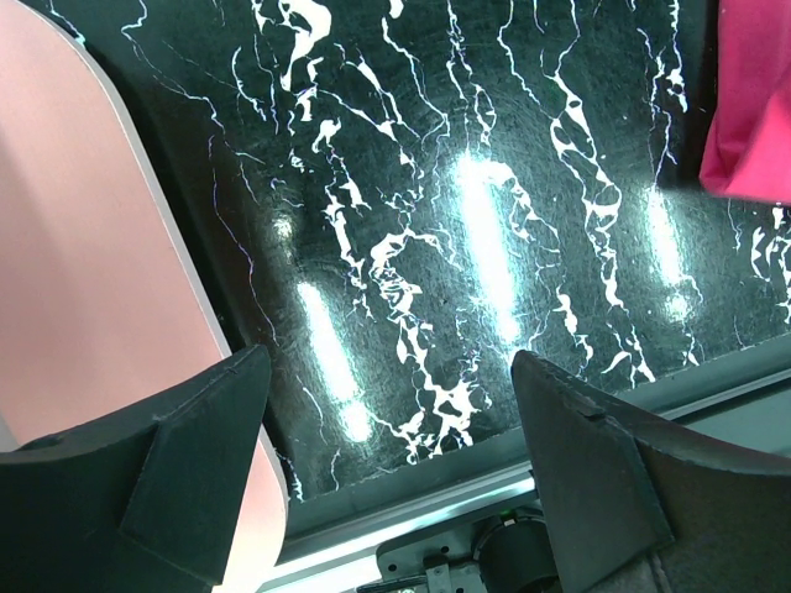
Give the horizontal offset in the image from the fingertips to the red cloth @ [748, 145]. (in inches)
right: 8.2 in
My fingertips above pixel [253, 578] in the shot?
yes
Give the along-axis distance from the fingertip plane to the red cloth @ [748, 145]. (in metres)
0.173 m
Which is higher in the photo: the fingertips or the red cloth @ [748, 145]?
the red cloth @ [748, 145]
